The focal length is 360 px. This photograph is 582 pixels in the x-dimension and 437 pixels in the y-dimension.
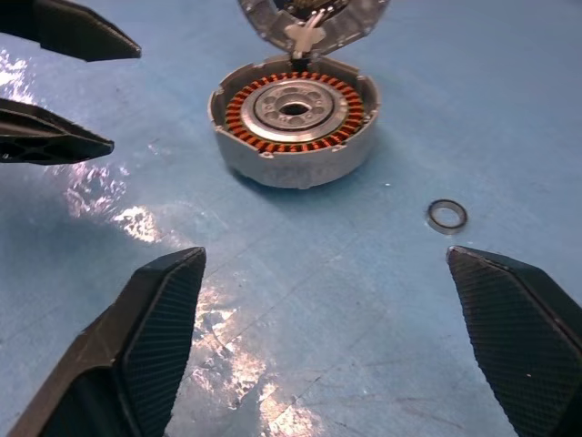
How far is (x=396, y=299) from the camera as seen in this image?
0.597 feet

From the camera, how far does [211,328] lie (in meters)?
0.177

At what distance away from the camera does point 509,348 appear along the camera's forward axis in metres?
0.076

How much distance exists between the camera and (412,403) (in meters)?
0.153

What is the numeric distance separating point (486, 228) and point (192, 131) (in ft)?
0.686

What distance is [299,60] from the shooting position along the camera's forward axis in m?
0.241

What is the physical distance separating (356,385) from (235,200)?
0.411ft

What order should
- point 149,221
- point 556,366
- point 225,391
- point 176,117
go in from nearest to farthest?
1. point 556,366
2. point 225,391
3. point 149,221
4. point 176,117

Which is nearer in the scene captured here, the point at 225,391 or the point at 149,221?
the point at 225,391

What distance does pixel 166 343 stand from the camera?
0.245ft

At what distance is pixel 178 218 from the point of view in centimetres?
21.9

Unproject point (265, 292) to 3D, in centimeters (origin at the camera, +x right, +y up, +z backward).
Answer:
(-1.1, -3.8, -18.8)

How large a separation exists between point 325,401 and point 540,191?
18.2 cm

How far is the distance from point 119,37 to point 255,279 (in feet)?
0.496

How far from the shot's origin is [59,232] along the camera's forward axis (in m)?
0.215

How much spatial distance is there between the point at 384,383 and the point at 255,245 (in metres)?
0.096

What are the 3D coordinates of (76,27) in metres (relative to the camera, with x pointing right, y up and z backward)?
(-0.111, 0.100, -0.186)

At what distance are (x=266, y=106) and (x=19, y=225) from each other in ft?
0.554

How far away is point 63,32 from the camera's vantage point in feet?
0.611

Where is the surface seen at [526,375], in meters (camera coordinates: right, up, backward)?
(0.047, -0.031, -0.070)

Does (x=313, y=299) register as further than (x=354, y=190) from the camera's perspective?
No

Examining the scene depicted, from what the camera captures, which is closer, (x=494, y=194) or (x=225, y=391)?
(x=225, y=391)

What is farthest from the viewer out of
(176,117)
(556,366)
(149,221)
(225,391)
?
(176,117)
